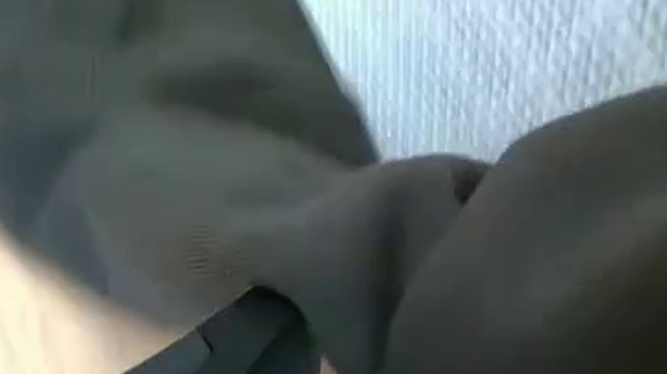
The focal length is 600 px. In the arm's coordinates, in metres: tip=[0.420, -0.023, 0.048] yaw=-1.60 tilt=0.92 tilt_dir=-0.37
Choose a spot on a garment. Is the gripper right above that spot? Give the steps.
Garment: at (404, 299)
Spot straight below the gripper: (424, 300)
Error right in the picture: about -0.013 m
Error up in the picture: about -0.006 m
Picture right, in the arm's axes = (cos(yaw), sin(yaw)) = (cos(-1.60), sin(-1.60)) = (-0.029, -1.000)
Picture up, in the arm's axes = (-sin(yaw), cos(yaw)) = (1.000, -0.029)
Move = error right * picture right + error up * picture up = -0.013 * (-0.029, -1.000) + (-0.006) * (1.000, -0.029) = (-0.006, 0.013) m
Goal = tip + move = (0.420, -0.023) + (-0.006, 0.013) = (0.414, -0.010) m
Length of the move = sqrt((-0.006)^2 + 0.013^2) = 0.014 m
Lined up (within 0.02 m)? 0.014 < 0.02, so yes
